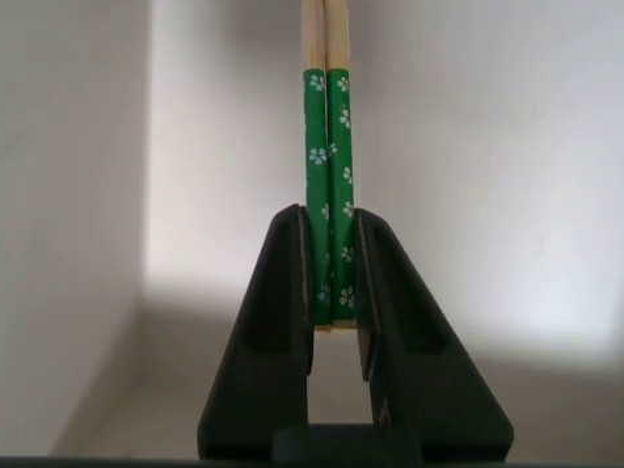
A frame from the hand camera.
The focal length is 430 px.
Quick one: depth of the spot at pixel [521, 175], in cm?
25.3 cm
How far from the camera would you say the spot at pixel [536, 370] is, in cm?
27.4 cm
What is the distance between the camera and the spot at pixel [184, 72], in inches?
10.1 in
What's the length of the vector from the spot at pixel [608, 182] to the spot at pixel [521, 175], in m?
0.048 m
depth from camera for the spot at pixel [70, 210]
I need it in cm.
21.2 cm
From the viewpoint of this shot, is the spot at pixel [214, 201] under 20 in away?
Yes
